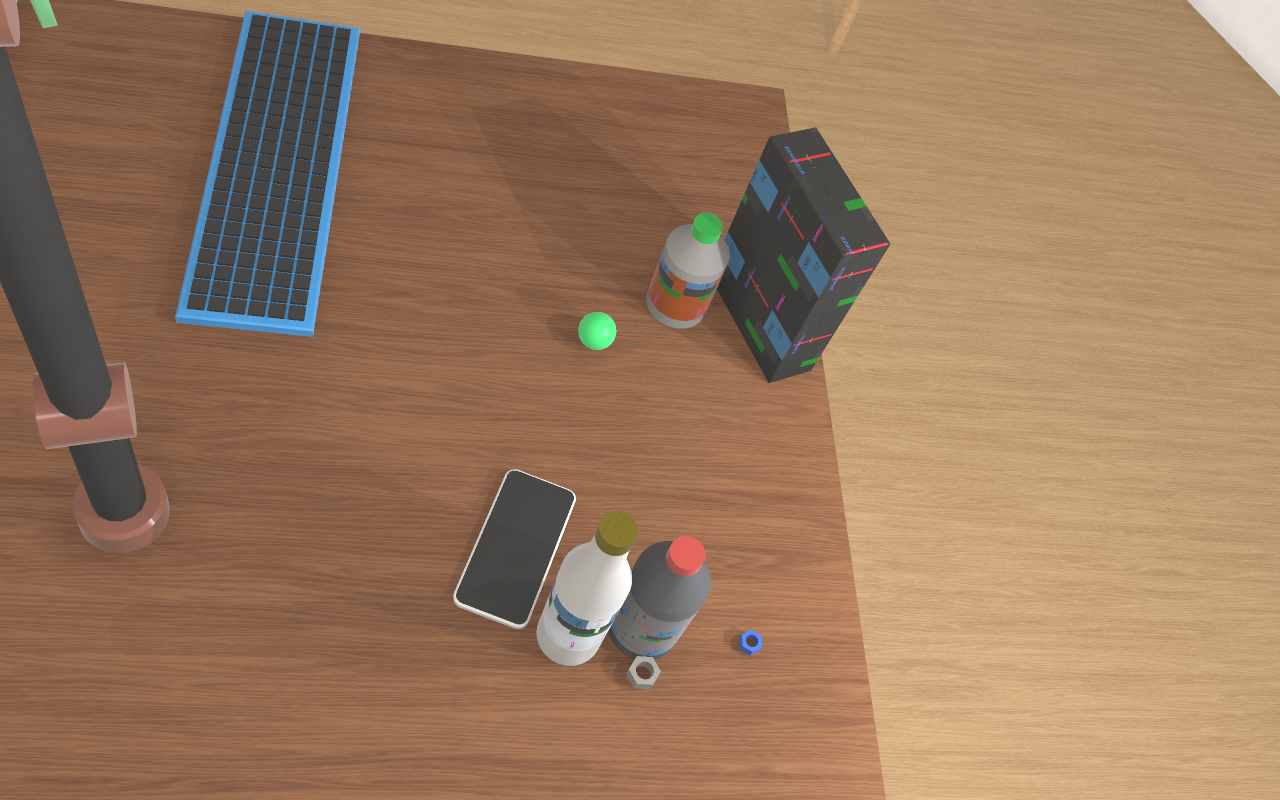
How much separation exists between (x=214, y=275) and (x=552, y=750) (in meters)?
0.572

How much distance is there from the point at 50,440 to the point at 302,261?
39.3 cm

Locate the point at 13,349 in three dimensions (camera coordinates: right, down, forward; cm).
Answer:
(-58.8, -4.7, 111.3)

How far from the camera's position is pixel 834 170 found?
1.144 metres

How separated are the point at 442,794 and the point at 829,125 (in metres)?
2.170

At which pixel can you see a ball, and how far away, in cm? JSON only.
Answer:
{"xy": [597, 330], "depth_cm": 122.2}

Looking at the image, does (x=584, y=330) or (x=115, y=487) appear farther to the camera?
(x=584, y=330)

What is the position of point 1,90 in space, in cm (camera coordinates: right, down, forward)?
(-32.1, -15.6, 59.6)

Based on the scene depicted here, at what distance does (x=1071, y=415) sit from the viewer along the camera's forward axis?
2525 mm

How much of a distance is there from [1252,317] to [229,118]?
2422 millimetres

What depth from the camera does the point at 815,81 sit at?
9.493ft

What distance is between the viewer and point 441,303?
124.2cm

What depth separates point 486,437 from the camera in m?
1.172

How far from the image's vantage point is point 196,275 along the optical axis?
3.860 ft

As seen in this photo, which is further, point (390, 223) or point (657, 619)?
point (390, 223)

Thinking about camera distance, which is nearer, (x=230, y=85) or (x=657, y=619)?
(x=657, y=619)

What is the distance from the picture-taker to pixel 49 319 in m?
0.755

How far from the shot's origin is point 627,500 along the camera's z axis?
1.170 meters
